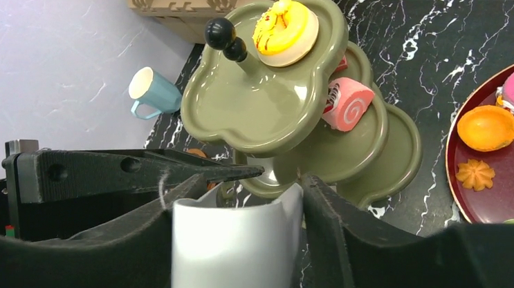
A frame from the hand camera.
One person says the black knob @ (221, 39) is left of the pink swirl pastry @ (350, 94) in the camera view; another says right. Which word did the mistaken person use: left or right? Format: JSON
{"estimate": "right"}
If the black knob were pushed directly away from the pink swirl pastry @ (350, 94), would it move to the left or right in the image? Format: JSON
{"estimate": "left"}
